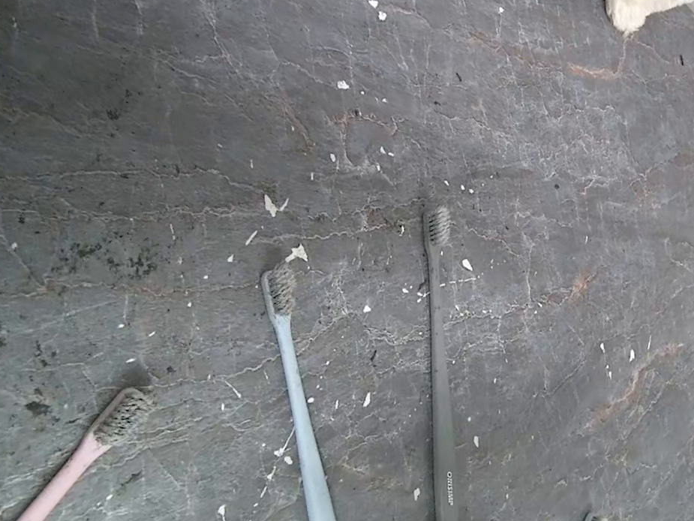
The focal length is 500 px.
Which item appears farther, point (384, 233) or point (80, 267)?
point (384, 233)

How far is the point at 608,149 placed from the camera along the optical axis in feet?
1.320

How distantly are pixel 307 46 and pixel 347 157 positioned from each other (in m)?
0.054

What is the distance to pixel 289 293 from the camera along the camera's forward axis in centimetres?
24.5

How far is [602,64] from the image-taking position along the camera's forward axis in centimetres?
40.9

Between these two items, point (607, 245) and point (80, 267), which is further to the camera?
point (607, 245)

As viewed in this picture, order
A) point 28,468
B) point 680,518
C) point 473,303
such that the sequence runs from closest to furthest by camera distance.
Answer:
point 28,468 → point 473,303 → point 680,518

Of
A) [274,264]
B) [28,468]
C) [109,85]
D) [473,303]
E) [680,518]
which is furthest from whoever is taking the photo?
[680,518]

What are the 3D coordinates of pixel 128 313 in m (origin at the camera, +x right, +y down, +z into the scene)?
(-0.082, 0.020, 0.229)

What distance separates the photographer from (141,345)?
23.0cm

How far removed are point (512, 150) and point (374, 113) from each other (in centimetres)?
11.1

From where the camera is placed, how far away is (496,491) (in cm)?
30.9

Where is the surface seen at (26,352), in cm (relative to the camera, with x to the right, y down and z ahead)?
(-10.8, 3.1, 21.4)

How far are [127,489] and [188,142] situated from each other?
13.4 cm

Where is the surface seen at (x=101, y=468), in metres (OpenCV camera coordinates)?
(-0.088, 0.074, 0.220)

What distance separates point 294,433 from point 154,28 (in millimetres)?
177

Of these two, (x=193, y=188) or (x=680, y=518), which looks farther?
(x=680, y=518)

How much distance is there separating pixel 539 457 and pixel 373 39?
276 mm

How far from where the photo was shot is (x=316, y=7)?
0.923ft

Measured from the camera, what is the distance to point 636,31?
44.2cm

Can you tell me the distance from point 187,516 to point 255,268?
0.333ft

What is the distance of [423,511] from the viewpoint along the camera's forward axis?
11.15 inches

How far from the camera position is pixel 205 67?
25.2cm
